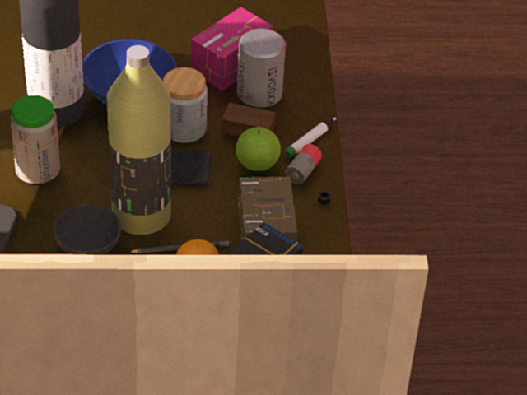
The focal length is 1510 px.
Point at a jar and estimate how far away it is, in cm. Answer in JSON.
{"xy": [187, 104], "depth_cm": 231.8}
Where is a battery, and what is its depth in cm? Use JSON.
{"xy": [303, 164], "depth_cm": 231.0}
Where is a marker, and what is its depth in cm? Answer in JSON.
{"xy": [308, 138], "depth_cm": 237.8}
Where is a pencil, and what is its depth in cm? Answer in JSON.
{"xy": [174, 248], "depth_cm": 220.8}
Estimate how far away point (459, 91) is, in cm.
373.9
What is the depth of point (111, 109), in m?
2.085
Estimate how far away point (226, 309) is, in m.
1.632
